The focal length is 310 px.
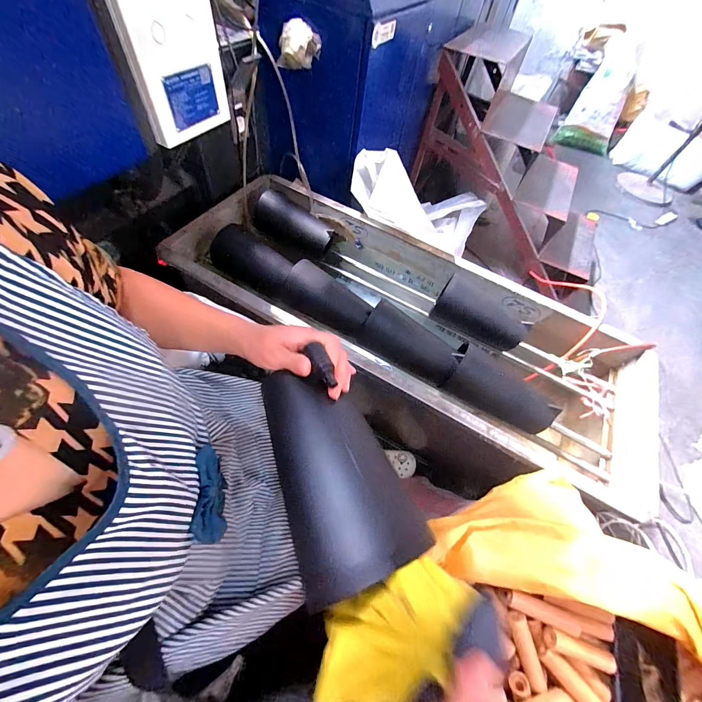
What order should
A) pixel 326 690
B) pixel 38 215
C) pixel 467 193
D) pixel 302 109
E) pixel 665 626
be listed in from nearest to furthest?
1. pixel 38 215
2. pixel 326 690
3. pixel 665 626
4. pixel 302 109
5. pixel 467 193

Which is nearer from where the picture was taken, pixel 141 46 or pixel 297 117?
pixel 141 46

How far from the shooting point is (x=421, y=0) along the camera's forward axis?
94.1 cm

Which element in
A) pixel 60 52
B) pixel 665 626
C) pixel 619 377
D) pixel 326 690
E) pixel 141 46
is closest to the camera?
pixel 326 690

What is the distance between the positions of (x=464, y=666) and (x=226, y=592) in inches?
11.24

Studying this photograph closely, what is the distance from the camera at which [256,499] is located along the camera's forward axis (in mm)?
468

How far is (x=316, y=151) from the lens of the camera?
3.812 feet

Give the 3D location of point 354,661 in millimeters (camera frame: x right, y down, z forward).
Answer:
(2, 257, 255)

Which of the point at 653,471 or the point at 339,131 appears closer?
the point at 653,471

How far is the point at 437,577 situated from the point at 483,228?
2234mm

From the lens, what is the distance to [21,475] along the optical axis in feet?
0.604

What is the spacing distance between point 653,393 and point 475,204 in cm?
109.2

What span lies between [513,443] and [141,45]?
0.913 meters

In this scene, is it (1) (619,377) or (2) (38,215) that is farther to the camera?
(1) (619,377)

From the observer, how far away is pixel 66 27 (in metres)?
0.378

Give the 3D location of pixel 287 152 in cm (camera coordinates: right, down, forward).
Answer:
(-22.2, -69.1, 107.5)

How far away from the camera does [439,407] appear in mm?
660

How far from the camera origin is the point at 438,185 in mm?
1748

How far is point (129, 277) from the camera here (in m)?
0.377

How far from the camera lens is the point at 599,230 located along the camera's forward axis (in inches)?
79.03

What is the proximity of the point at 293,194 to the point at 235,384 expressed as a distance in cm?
77.6

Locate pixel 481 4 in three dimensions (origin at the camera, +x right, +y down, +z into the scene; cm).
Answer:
(61.4, -163.4, 145.6)

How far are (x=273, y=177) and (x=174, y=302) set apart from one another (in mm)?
859
